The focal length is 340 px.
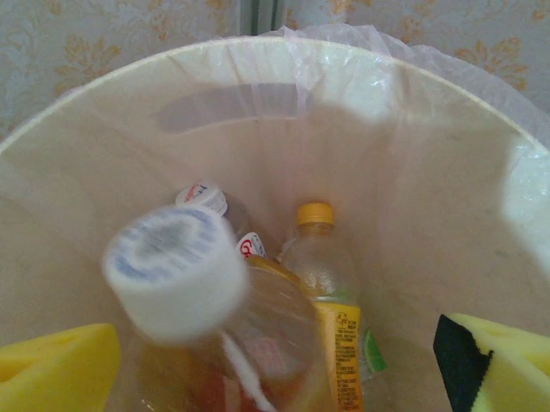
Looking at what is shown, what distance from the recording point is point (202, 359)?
0.469 feet

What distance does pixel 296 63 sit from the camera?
165 millimetres

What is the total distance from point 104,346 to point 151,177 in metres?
0.13

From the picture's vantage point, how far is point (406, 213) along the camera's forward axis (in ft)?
0.74

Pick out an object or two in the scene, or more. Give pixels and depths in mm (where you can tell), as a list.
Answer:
- white cap (176, 270)
- pale liner (361, 77): 166 mm
- yellow-capped bottle (331, 283): 244 mm

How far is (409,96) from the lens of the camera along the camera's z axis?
164mm

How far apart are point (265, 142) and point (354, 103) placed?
61 millimetres

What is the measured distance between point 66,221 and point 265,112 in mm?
118

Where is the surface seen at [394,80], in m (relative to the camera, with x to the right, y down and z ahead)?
(0.060, -0.061, 0.162)

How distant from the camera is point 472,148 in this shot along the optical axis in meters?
0.16

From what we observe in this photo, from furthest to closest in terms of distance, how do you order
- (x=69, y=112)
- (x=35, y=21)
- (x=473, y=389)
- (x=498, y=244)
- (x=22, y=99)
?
(x=22, y=99) → (x=35, y=21) → (x=498, y=244) → (x=69, y=112) → (x=473, y=389)

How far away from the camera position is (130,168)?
0.18m

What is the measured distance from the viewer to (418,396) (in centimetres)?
24.1

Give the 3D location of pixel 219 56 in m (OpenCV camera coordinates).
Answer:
(-0.024, -0.071, 0.159)

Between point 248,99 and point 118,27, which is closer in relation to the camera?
point 248,99

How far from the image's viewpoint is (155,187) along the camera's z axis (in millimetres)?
208

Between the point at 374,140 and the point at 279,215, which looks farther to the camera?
the point at 279,215

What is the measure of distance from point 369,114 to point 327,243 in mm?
118
